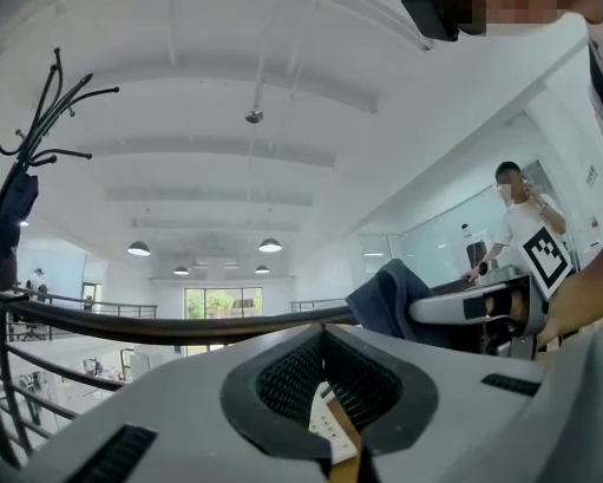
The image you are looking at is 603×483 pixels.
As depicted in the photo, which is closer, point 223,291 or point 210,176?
point 210,176

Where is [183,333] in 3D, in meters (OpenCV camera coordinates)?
(-0.364, 0.277, 0.468)

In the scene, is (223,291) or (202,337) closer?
(202,337)

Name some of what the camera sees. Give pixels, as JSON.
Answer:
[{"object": "cloth", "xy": [387, 298]}, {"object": "dark curved railing", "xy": [120, 322]}, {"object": "coat rack", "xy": [27, 164]}, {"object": "person", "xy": [520, 223]}]

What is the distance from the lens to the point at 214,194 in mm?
5134

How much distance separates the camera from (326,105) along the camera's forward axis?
2.81 meters

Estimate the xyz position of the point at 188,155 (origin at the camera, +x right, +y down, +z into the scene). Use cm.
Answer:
(-265.6, -196.4, 361.4)

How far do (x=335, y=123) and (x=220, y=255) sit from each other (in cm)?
735.3

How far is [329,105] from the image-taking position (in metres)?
2.81

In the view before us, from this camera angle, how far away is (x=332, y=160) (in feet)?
14.23

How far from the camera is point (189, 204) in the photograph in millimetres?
5181

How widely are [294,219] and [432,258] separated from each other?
4.92m

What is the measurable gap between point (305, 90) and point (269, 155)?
5.968 ft

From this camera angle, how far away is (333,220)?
496.3 cm

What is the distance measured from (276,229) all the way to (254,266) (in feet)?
8.48

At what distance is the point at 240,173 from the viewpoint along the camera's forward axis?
4.46 metres

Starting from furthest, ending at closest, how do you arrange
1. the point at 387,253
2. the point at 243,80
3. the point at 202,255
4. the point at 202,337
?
the point at 202,255 > the point at 387,253 > the point at 243,80 > the point at 202,337

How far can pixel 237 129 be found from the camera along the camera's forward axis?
3246mm
